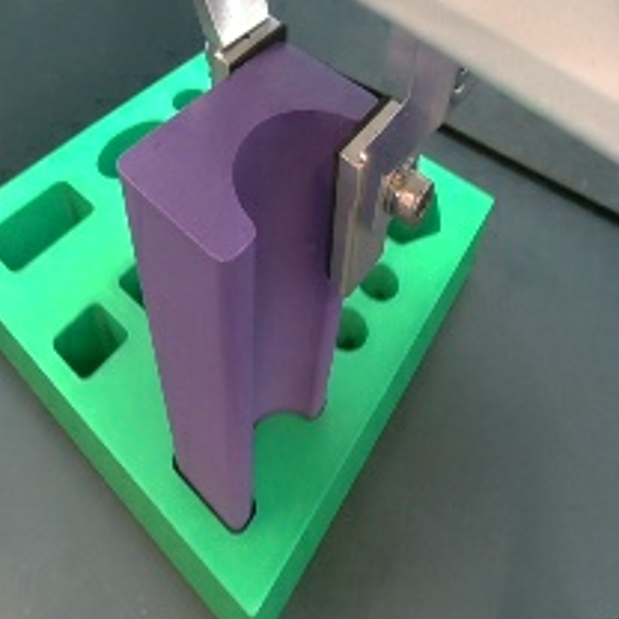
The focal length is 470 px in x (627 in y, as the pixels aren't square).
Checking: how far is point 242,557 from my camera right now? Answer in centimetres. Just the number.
16.8
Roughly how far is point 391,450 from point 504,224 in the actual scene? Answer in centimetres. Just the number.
18.3
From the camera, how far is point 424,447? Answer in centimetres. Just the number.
25.6
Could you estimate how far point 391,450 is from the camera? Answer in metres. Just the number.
0.254
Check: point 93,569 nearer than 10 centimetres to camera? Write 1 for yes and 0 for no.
0
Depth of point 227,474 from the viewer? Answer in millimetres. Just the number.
147
